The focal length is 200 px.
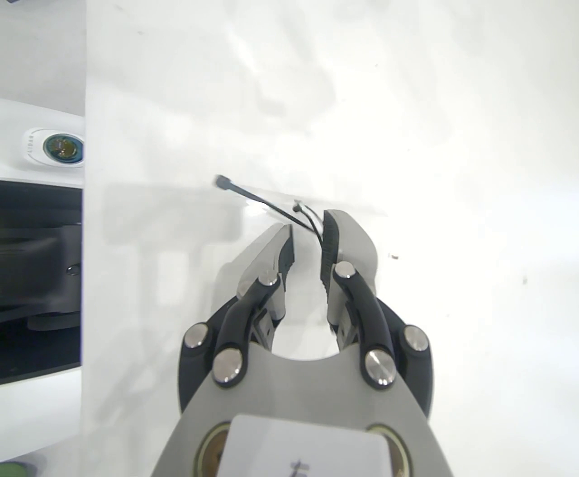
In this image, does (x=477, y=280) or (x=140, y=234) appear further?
(x=477, y=280)

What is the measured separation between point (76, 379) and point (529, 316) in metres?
0.688

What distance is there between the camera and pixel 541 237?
0.879ft

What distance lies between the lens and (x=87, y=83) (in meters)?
0.107

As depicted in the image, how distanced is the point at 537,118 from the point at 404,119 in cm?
23.5

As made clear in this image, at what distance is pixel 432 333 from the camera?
0.195 m

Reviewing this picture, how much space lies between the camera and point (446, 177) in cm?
20.8

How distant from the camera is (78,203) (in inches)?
15.17

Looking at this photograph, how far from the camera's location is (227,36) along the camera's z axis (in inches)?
5.33

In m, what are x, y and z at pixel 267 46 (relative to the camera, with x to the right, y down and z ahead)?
(-0.029, -0.127, 0.145)

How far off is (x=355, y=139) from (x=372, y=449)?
177 mm

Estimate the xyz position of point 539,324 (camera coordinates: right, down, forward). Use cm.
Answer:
(30.2, 13.1, 26.1)

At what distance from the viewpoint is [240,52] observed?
0.454 ft

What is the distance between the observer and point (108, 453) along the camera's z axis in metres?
0.106

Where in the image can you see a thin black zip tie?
(242, 191)

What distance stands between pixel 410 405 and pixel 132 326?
138 millimetres

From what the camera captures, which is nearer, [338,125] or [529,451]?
[338,125]
